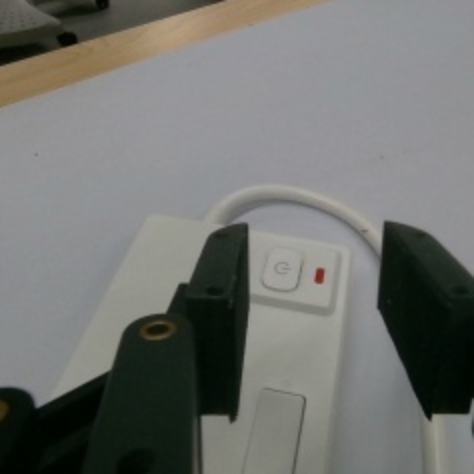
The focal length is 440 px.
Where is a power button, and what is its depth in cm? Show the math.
Pixel: (283, 269)
Opposite edges: (264, 266), (299, 273)
Apparent size = sqrt((299 - 264)**2 + (273 - 266)**2) = 36 px
True size ~ 1.3 cm
Distance = focal length * true size / apparent size = 440 * 1.3 / 36 = 15.9 cm
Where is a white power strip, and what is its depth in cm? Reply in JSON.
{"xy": [277, 439], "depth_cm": 12.4}
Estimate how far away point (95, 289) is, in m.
0.186
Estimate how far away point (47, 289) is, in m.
0.185
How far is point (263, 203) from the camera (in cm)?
21.6
